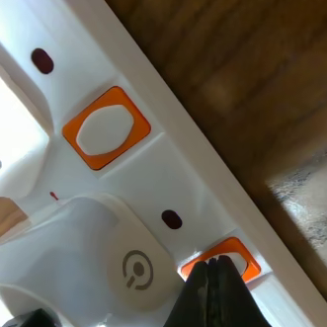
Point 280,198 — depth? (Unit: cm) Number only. 10.2
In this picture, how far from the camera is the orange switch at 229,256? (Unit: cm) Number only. 9.5
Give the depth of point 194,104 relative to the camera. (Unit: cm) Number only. 10.0
